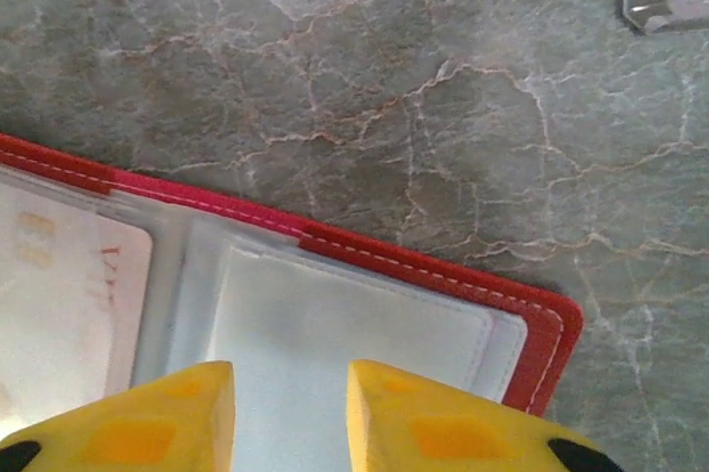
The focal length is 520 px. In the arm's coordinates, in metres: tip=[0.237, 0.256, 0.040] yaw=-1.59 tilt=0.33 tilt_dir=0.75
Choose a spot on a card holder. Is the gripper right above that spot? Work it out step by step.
Card holder: at (287, 295)
Going straight down, the gripper lands at: (311, 332)
Offset right in the picture ≈ -0.005 m
Offset up in the picture ≈ 0.008 m
Picture right, in the arm's axes = (cos(yaw), sin(yaw)) = (cos(-1.59), sin(-1.59)) = (-0.019, -1.000)
Picture up, in the arm's axes = (-sin(yaw), cos(yaw)) = (1.000, -0.019)
Move = offset right · picture right + offset up · picture up = -0.005 · (-0.019, -1.000) + 0.008 · (1.000, -0.019) = (0.008, 0.005) m
Target = tip + move = (0.237, 0.256) + (0.008, 0.005) = (0.245, 0.261) m
Length of the move = √(0.008² + 0.005²) = 0.009 m
Lined up (within 0.02 m)? 0.009 < 0.02, so yes
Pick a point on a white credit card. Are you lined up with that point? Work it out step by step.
White credit card: at (33, 279)
Going straight down, the gripper lands at: (311, 332)
Offset right in the picture ≈ -0.065 m
Offset up in the picture ≈ 0.008 m
Picture right, in the arm's axes = (cos(yaw), sin(yaw)) = (cos(-1.59), sin(-1.59)) = (-0.019, -1.000)
Picture up, in the arm's axes = (-sin(yaw), cos(yaw)) = (1.000, -0.019)
Move = offset right · picture right + offset up · picture up = -0.065 · (-0.019, -1.000) + 0.008 · (1.000, -0.019) = (0.009, 0.065) m
Target = tip + move = (0.237, 0.256) + (0.009, 0.065) = (0.246, 0.321) m
Length of the move = √(0.009² + 0.065²) = 0.066 m
Lined up (within 0.02 m)? 0.066 ≥ 0.02, so no
